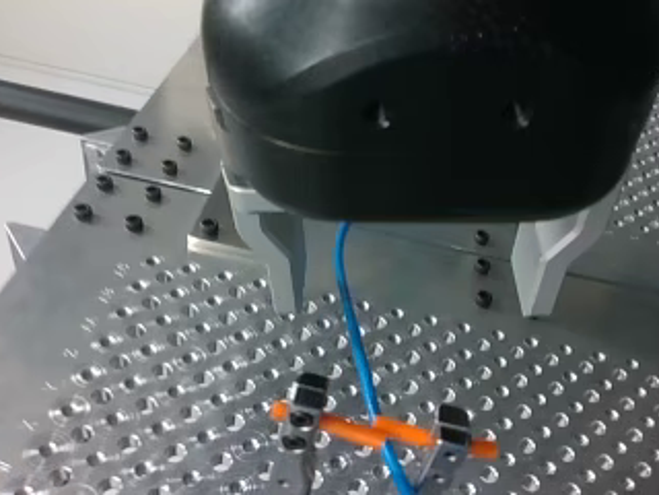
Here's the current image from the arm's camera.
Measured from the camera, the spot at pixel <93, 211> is 15.0 in away.
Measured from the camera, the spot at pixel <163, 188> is 16.0 in away.
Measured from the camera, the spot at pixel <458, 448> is 4.0 in away.
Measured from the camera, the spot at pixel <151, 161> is 16.8 in away.
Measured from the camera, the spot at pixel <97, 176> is 15.7 in away.
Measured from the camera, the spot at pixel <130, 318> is 12.8 in away.
